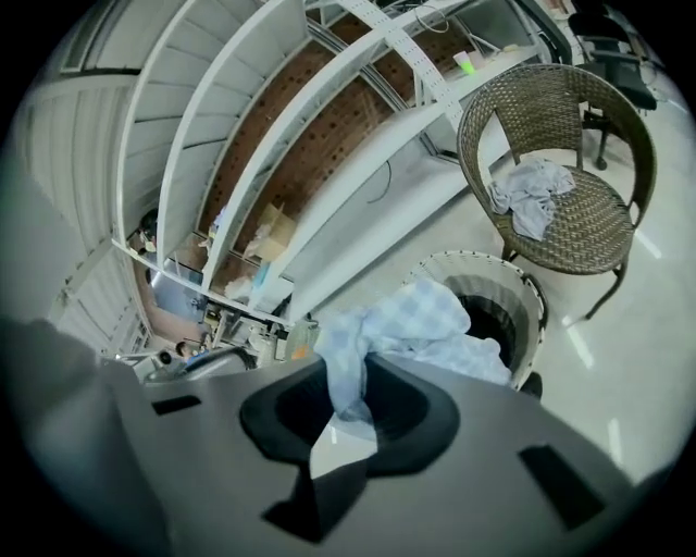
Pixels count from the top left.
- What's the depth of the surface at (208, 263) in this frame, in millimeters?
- Close to 901 mm.
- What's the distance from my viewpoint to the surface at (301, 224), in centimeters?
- 106 cm from the camera.
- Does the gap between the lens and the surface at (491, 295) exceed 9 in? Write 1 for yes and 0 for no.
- 1
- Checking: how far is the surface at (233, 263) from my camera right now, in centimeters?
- Looks like 169 cm.
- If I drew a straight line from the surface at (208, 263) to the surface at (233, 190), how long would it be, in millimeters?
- My estimate is 702 mm.
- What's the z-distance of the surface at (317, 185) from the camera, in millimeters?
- The surface at (317, 185) sits about 1282 mm away.
